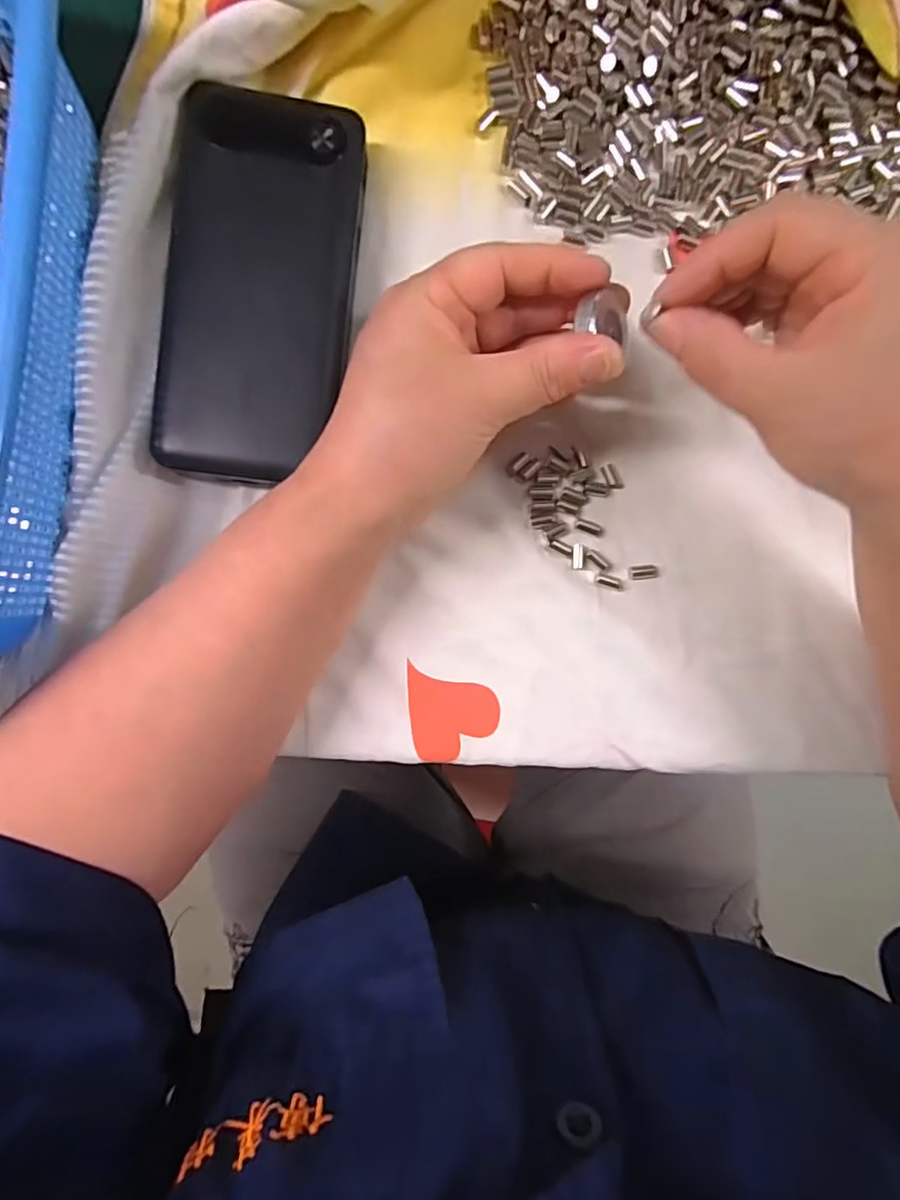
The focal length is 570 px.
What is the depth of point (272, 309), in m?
0.227
